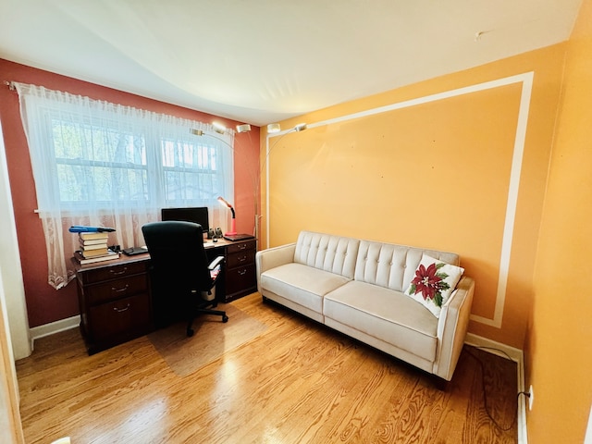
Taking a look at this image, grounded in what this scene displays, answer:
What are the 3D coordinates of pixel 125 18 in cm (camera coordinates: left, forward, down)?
(105, 140, -125)

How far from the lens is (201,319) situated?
2504 millimetres

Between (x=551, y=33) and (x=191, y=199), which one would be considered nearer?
(x=551, y=33)

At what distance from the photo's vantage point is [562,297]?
99 cm

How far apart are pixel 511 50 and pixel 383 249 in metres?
1.84

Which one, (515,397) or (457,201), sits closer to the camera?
(515,397)

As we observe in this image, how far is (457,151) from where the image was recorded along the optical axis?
2.04 m

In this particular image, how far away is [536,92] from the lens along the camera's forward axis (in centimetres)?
170

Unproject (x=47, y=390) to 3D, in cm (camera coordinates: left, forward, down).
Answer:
(171, 157, 116)

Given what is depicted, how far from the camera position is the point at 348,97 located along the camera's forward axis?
2598mm

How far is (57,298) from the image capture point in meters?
2.19

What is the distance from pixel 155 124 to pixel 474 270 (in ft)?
11.7

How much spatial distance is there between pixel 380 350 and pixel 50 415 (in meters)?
2.24

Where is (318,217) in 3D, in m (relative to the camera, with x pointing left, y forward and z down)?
(-0.31, 3.14, -0.06)

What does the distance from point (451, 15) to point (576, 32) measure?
2.39 ft

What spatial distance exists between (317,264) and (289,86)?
1989 millimetres

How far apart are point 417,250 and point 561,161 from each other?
1.13 metres

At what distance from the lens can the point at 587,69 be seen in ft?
3.44

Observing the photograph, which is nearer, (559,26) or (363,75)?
(559,26)

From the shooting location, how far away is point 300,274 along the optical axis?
260 cm

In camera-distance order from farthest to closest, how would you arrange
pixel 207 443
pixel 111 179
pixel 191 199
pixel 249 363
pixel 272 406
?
pixel 191 199, pixel 111 179, pixel 249 363, pixel 272 406, pixel 207 443

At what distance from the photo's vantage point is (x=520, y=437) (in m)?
1.27

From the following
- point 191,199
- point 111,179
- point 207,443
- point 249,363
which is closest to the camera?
point 207,443
